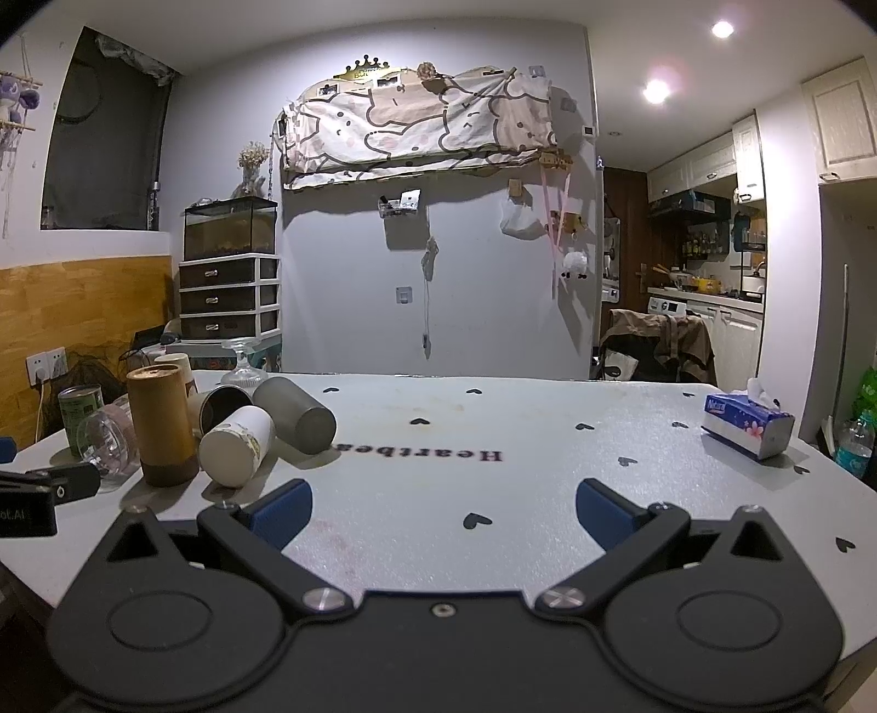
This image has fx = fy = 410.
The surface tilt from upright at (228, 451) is 7°.
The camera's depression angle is 12°.
